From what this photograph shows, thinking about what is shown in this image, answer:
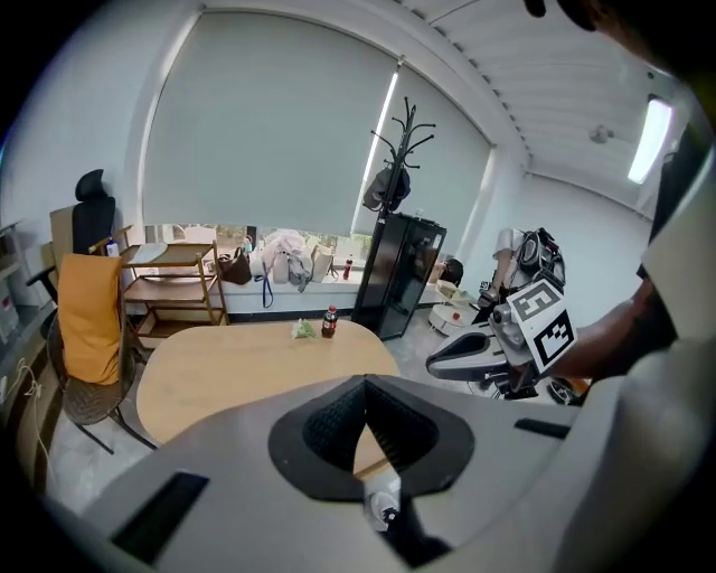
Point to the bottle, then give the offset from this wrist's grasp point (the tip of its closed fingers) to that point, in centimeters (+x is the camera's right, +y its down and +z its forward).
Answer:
(329,322), offset (-13.7, 10.0, 59.4)

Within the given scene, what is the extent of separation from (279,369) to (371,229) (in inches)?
54.47

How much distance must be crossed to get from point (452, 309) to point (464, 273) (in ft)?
2.18

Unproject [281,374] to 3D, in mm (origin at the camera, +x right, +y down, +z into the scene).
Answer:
(-276, 308, 525)

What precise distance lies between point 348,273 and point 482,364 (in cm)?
140.2

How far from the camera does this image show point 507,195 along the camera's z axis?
6.066ft

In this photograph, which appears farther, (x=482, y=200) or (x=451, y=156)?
(x=482, y=200)

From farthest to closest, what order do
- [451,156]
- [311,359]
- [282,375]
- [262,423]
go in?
1. [451,156]
2. [311,359]
3. [282,375]
4. [262,423]

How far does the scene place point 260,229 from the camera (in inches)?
47.67

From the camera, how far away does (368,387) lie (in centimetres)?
9.5

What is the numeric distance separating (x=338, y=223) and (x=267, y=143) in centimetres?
81.8

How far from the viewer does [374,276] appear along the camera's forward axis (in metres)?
1.18

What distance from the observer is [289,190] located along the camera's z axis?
1.10 meters

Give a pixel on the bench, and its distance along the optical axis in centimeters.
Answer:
(246, 368), 49.6 centimeters

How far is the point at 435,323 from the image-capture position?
70.41 inches

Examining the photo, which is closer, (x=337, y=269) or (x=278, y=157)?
(x=278, y=157)

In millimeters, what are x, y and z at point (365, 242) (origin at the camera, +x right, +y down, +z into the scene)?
(56, -462, 1708)

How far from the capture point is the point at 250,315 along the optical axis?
121.3cm

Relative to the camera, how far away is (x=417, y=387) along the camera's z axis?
0.09 m
